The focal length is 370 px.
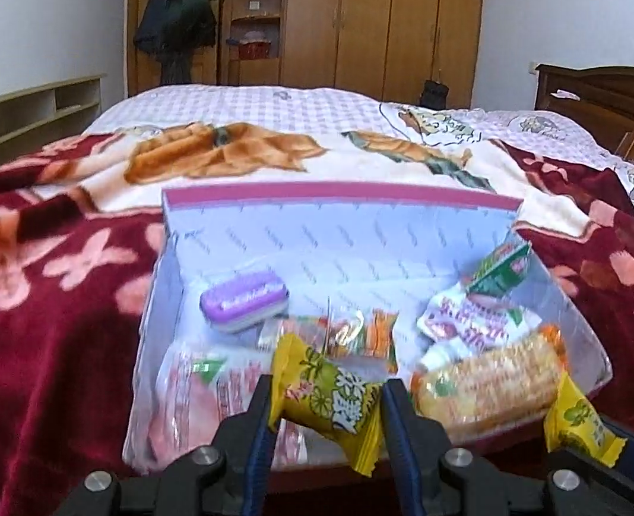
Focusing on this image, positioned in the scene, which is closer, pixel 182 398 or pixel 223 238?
pixel 182 398

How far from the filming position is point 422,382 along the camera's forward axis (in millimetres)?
197

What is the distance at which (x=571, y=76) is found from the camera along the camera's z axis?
152.9cm

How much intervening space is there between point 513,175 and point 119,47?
3.306 metres

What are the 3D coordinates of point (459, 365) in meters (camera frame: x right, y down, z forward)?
(0.083, 0.062, 0.194)

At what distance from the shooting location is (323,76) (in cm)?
258.8

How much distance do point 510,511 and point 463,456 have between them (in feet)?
0.062

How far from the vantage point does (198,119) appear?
79.4cm

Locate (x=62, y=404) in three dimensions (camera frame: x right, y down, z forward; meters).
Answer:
(-0.154, 0.083, 0.166)

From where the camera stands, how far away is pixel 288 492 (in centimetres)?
15.9

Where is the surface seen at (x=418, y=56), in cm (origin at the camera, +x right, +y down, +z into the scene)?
(79.8, -165.0, 255.1)

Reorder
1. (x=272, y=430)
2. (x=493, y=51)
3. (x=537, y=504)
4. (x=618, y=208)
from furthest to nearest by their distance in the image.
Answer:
1. (x=493, y=51)
2. (x=618, y=208)
3. (x=272, y=430)
4. (x=537, y=504)

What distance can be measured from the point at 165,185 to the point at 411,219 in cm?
35.3

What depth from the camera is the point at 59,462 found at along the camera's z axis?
0.142 meters

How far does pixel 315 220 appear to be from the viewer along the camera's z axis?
0.849 ft

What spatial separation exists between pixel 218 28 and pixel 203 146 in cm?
282.4

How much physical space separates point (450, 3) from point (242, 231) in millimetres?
3153

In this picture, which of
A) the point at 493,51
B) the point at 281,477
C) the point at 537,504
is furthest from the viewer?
the point at 493,51

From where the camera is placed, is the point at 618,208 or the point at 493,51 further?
the point at 493,51

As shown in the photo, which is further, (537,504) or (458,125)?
(458,125)

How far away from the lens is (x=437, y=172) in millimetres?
602

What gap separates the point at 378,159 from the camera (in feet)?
2.083

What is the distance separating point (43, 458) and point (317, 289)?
0.758 feet
